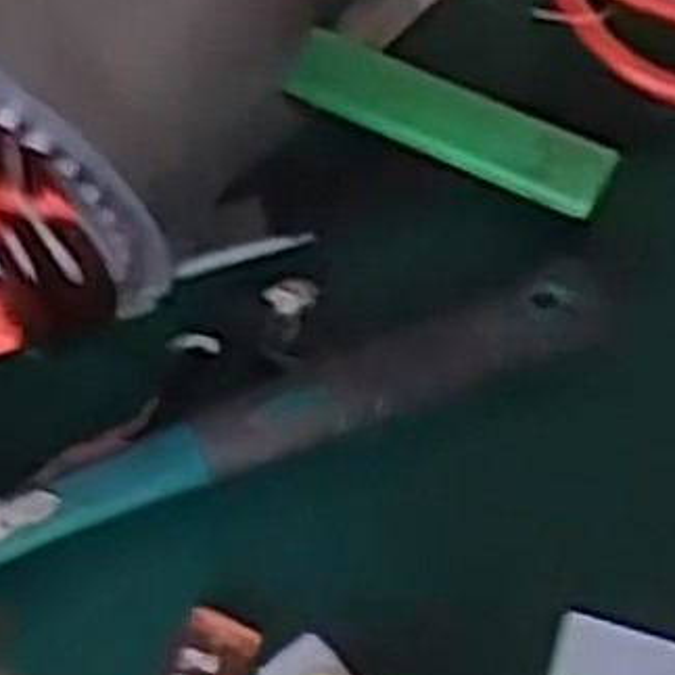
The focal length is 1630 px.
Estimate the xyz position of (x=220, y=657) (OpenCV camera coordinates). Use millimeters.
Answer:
(-36, 98, 491)

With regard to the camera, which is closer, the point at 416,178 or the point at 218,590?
the point at 218,590

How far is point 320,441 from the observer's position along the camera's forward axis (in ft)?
1.682

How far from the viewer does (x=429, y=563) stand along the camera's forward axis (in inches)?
20.04

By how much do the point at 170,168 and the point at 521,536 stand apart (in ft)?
0.526

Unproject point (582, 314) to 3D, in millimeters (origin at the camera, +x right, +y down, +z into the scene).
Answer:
(78, -7, 528)

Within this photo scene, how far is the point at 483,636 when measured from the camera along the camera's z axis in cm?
50.2

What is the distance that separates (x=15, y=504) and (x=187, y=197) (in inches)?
4.21

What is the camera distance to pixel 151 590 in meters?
0.493

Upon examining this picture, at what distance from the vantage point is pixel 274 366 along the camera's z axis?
53.4 cm

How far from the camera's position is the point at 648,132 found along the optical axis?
578 mm

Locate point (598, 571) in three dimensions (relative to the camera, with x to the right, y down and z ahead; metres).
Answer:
(0.081, 0.073, 0.510)

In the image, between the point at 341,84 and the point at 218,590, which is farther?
the point at 341,84

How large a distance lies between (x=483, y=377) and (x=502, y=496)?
3.8 cm

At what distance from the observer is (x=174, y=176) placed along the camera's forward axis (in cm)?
45.9

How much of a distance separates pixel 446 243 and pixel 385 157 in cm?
4.3

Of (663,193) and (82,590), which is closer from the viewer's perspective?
(82,590)

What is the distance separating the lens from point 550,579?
0.508 metres

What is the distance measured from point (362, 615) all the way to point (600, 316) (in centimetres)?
12.2

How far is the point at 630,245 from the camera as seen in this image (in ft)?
1.798

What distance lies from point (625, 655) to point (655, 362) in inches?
3.64
